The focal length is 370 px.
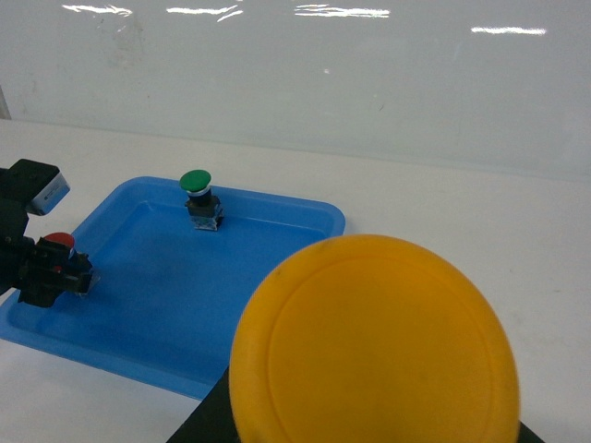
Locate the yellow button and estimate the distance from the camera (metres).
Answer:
[375,345], 0.065 metres

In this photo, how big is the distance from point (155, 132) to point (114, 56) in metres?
0.145

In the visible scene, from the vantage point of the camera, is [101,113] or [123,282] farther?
[101,113]

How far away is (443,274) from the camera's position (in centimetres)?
7.1

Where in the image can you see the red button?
(63, 237)

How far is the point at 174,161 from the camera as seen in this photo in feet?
2.015

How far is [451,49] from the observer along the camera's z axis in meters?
0.505

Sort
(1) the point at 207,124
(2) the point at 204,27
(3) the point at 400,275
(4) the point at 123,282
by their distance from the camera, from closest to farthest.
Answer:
(3) the point at 400,275 < (4) the point at 123,282 < (2) the point at 204,27 < (1) the point at 207,124

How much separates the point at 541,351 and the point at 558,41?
39.0cm

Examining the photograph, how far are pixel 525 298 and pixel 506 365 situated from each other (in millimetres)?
389

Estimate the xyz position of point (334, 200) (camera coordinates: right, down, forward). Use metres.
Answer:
(0.046, -0.041, 0.519)

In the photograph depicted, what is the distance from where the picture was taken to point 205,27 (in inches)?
23.13

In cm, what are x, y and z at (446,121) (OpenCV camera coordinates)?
(21.6, -16.3, 55.0)

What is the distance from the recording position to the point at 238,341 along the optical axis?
2.69 inches

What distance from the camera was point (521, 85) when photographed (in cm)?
50.1

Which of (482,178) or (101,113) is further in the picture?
(101,113)

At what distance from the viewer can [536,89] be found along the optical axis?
19.62 inches

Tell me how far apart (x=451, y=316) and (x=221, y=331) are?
34.3 cm

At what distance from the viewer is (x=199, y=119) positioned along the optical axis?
2.184ft
